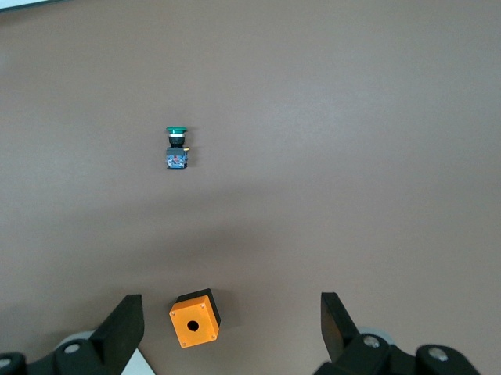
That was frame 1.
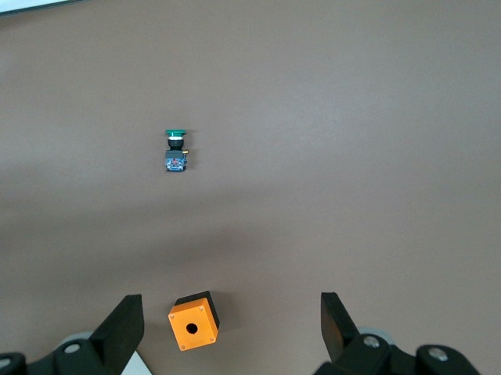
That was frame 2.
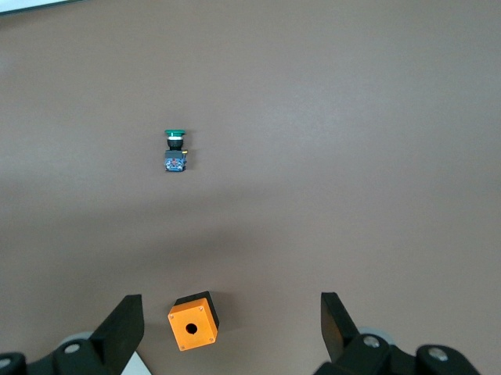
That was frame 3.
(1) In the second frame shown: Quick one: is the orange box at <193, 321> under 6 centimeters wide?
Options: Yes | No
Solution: No
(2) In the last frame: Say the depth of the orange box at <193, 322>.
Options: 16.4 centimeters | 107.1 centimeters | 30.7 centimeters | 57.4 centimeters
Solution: 57.4 centimeters
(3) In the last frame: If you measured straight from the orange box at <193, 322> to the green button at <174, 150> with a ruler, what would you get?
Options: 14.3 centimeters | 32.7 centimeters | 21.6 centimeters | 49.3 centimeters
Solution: 32.7 centimeters
